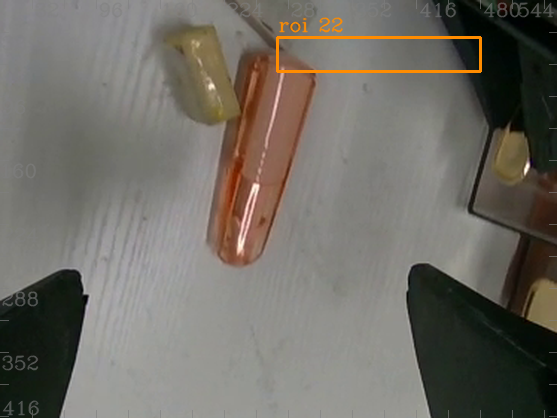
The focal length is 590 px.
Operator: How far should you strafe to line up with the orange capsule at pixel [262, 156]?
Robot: 0.5cm to the right.
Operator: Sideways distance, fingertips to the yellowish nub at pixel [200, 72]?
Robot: 1.6cm to the left.
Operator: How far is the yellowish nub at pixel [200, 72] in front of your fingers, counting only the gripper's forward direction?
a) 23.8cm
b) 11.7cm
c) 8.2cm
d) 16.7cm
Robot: c
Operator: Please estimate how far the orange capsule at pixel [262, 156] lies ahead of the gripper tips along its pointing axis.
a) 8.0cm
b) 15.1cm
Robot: a
